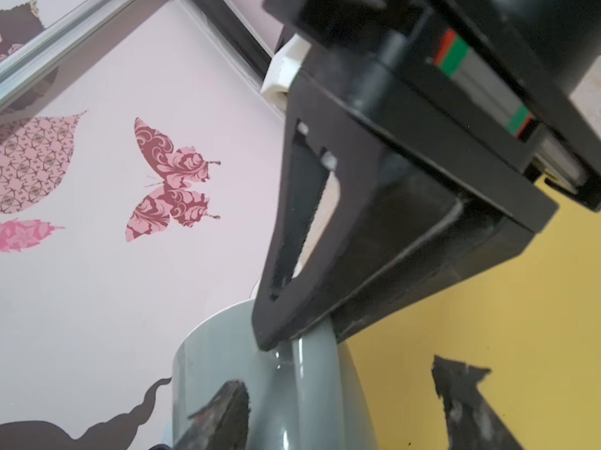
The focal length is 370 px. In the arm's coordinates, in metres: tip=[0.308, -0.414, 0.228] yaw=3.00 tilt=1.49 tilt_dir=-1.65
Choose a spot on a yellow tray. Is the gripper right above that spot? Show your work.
Yellow tray: pixel (558, 318)
Where the gripper would land: below the picture
Offset right in the picture ~ 0.051 m
Offset up in the picture ~ 0.131 m
Picture right, in the arm's axes = (cos(yaw), sin(yaw)) = (cos(3.00), sin(3.00)) = (-0.990, 0.141)
Picture up, in the arm's axes = (-sin(yaw), cos(yaw)) = (-0.141, -0.990)
Move = offset right * picture right + offset up * picture up = 0.051 * (-0.990, 0.141) + 0.131 * (-0.141, -0.990) = (-0.069, -0.122) m
Goal = tip + move = (0.308, -0.414) + (-0.069, -0.122) = (0.239, -0.536) m
Length of the move = sqrt((-0.069)**2 + (-0.122)**2) = 0.140 m
Lined up (within 0.02 m)? 0.140 >= 0.02, so no
